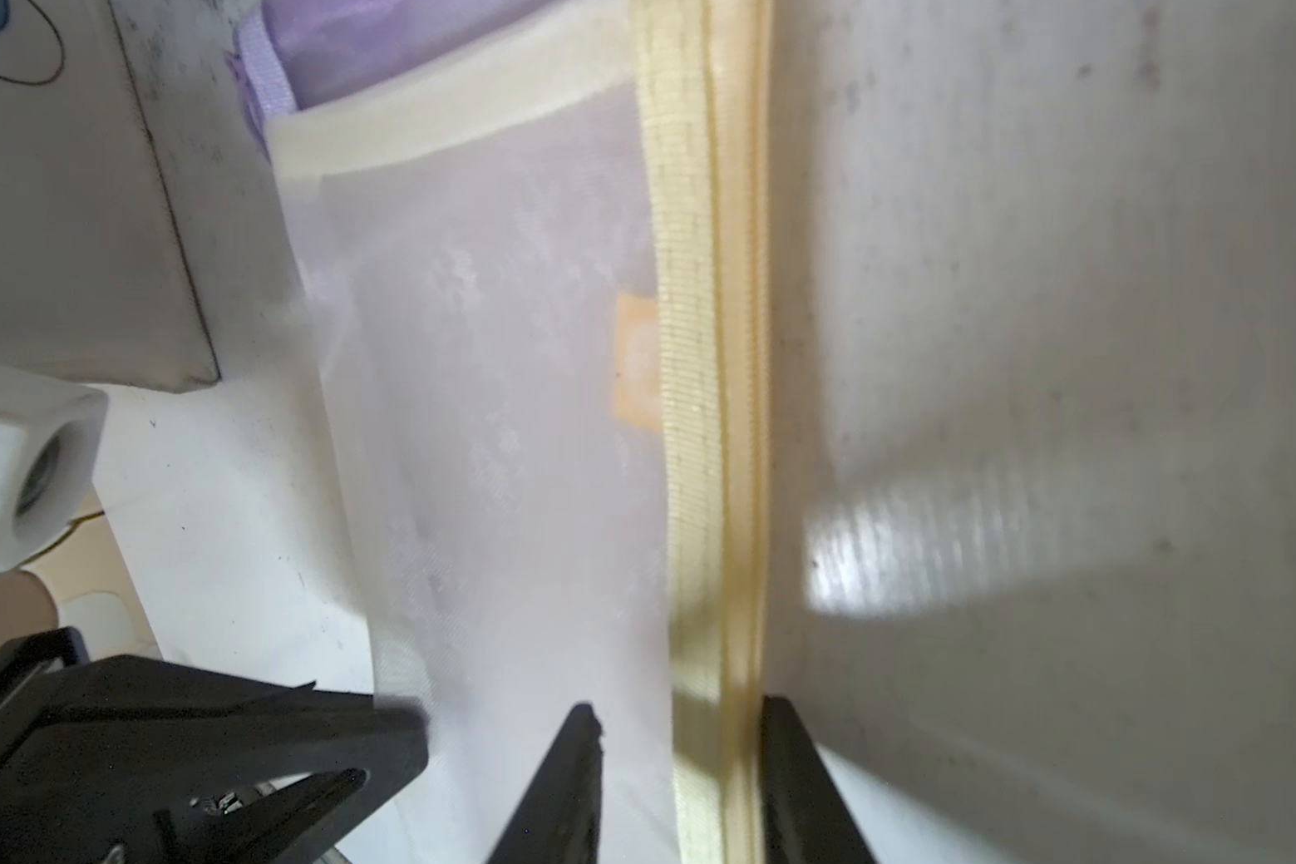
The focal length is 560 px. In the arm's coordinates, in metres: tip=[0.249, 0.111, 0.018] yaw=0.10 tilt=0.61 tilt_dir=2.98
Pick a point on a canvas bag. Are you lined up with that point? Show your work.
Canvas bag: pixel (12, 189)
Spot straight below the gripper: (671, 736)
Gap right in the picture ≈ -0.259 m
Gap up in the picture ≈ 0.086 m
Picture right, in the arm's axes = (cos(yaw), sin(yaw)) = (cos(0.10), sin(0.10)) = (0.995, 0.100)
Picture up, in the arm's axes = (-sin(yaw), cos(yaw)) = (-0.100, 0.995)
Move = gap right × picture right + gap up × picture up = -0.259 × (0.995, 0.100) + 0.086 × (-0.100, 0.995) = (-0.266, 0.060) m
New position = tip + move = (0.249, 0.111) + (-0.266, 0.060) = (-0.017, 0.171) m
Length of the move = √((-0.266)² + 0.060²) = 0.273 m
Lined up (within 0.02 m)? 0.273 ≥ 0.02, so no
